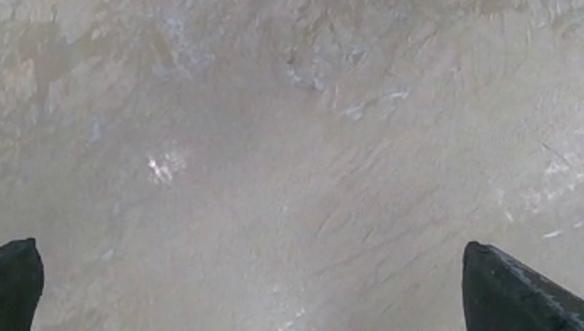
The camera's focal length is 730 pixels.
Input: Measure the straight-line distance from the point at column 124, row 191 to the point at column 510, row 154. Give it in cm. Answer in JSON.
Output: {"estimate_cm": 15.2}
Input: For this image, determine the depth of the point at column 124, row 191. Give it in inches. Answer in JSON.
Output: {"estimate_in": 11.7}
